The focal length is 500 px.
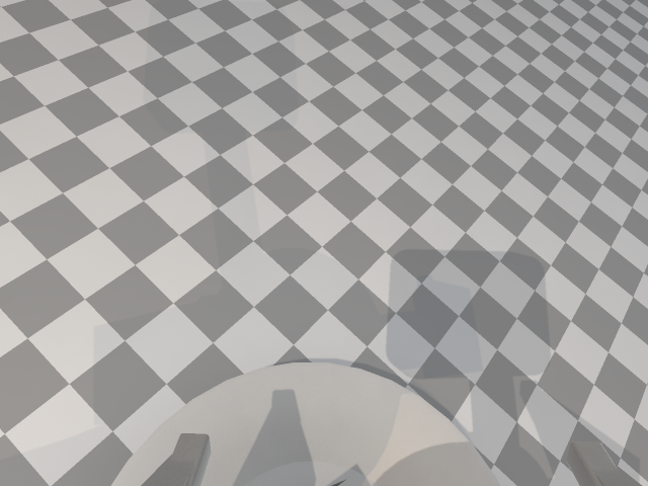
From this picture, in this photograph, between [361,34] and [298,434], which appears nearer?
[298,434]

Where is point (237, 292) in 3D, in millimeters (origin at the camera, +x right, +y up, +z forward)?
(-45, -25, 257)

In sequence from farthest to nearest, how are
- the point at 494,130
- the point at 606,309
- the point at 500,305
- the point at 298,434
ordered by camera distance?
1. the point at 494,130
2. the point at 606,309
3. the point at 500,305
4. the point at 298,434

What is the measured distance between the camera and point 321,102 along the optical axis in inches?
13.84

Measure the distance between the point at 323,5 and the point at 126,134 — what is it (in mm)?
218

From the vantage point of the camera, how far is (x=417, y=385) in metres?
0.258

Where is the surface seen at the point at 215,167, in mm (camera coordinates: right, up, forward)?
(-65, 45, 295)

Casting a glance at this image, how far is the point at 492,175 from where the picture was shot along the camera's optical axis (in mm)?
362

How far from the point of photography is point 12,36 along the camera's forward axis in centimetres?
30.4

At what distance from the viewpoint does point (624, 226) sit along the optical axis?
375 millimetres

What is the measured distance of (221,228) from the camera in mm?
274

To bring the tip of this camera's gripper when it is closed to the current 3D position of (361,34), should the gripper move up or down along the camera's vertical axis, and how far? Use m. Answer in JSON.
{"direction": "up", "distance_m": 0.223}

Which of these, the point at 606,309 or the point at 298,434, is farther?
the point at 606,309

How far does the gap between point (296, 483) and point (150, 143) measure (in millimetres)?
200

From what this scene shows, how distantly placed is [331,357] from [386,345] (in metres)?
0.032

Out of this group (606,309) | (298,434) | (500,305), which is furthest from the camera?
(606,309)

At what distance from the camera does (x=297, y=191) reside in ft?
0.994

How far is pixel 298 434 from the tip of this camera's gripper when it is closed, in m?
0.104

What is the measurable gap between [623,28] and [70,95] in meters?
0.575

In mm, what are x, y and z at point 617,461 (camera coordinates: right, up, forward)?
(158, -117, 268)

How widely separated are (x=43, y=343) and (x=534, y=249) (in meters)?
0.292

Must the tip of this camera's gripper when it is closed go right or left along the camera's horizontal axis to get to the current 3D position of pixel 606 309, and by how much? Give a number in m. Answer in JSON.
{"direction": "right", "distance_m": 0.169}

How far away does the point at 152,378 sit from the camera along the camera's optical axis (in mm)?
223

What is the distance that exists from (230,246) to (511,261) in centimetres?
18.1

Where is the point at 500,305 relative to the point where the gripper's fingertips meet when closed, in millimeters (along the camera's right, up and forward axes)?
(91, 14, 176)

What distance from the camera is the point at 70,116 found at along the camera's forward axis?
0.285 metres

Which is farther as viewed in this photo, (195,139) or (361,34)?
(361,34)
